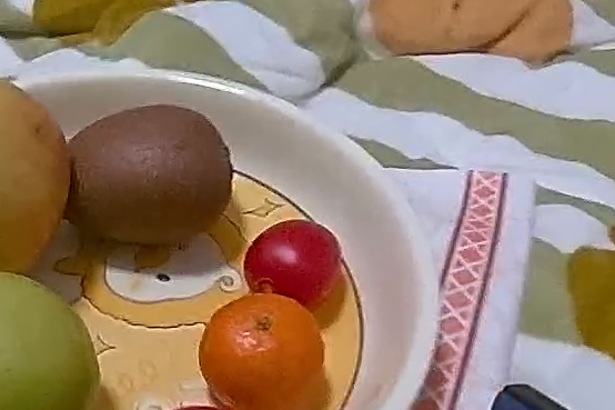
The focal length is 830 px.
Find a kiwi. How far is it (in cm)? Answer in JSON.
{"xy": [150, 176], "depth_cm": 27.1}
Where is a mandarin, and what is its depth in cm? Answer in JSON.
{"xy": [261, 359], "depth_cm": 22.6}
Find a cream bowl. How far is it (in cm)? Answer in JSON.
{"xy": [389, 226], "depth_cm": 27.2}
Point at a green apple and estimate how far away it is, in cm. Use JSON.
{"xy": [0, 365], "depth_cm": 19.6}
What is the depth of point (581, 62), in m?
0.751
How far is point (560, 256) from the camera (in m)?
0.478
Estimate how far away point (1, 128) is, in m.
0.238
